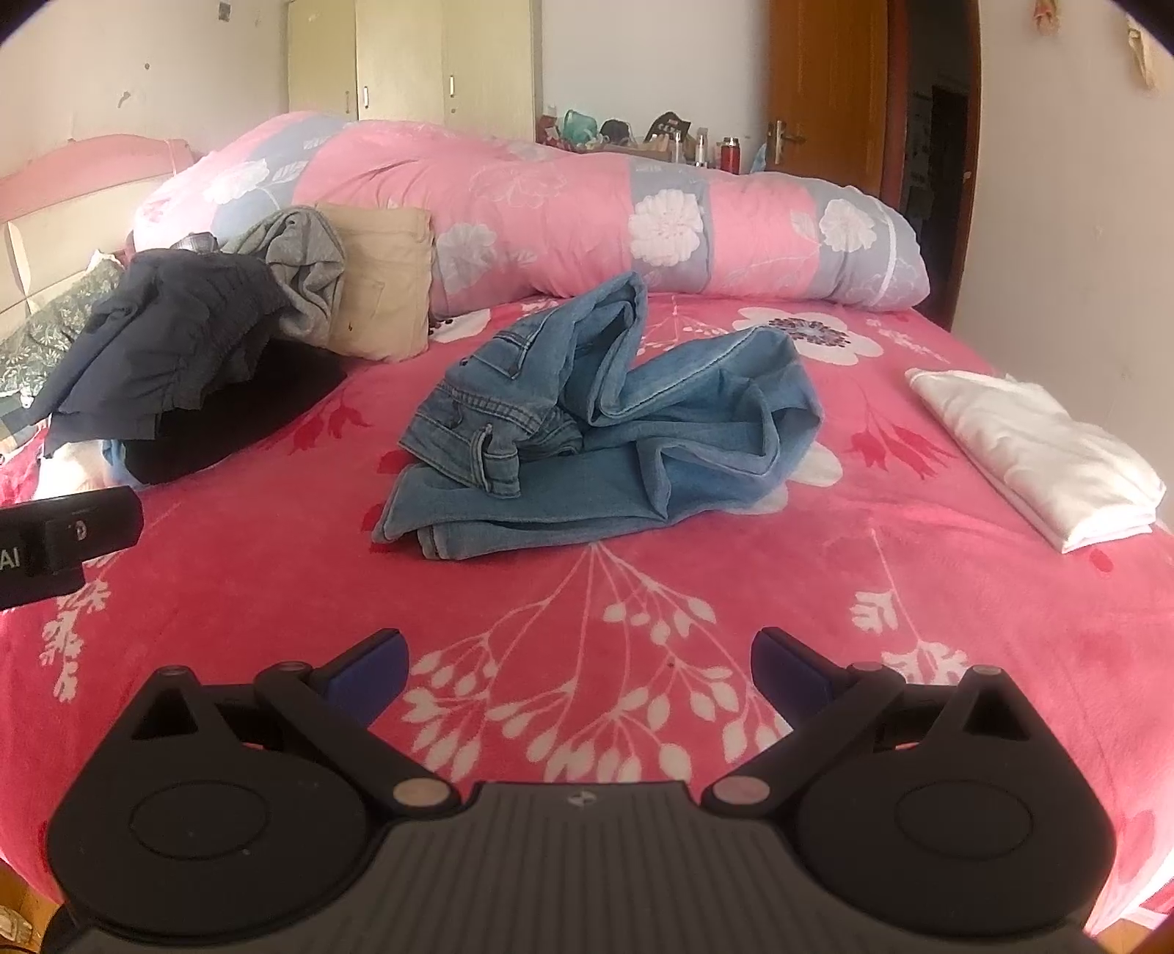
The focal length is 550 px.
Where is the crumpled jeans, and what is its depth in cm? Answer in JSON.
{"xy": [602, 419], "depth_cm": 41.1}
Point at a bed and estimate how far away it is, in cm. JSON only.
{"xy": [661, 624], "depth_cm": 31.6}
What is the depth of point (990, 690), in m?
0.075
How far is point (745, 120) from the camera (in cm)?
205.8
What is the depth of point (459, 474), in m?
0.425
